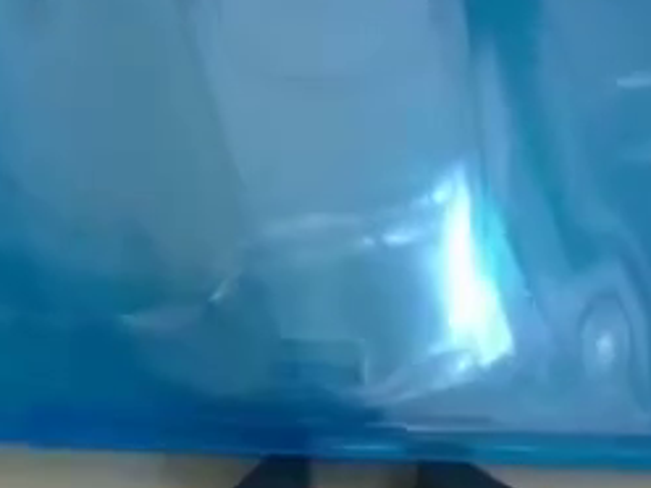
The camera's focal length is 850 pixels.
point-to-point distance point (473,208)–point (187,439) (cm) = 5.0
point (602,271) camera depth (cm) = 11.9
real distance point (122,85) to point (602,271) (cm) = 7.0
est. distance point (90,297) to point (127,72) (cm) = 3.2
